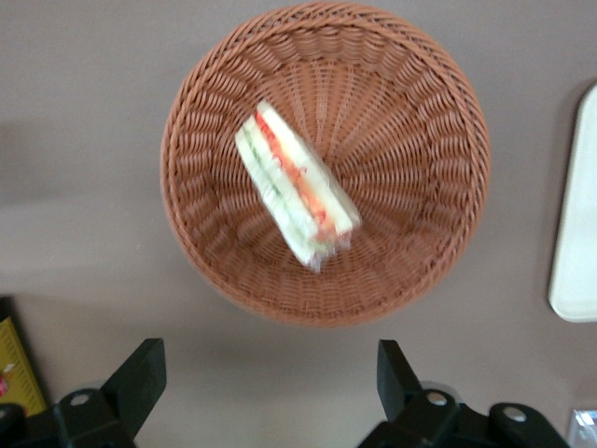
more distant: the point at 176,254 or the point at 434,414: the point at 176,254
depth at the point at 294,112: 34 cm
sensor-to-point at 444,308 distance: 43 cm
